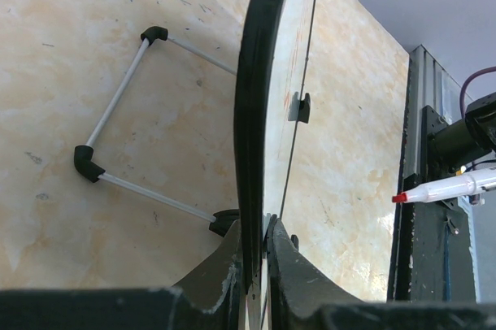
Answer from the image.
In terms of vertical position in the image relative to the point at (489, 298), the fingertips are further up.
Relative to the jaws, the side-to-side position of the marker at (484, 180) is 9.3 cm to the right.
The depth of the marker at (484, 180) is 14.2 cm.
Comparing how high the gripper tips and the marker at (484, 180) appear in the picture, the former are lower.
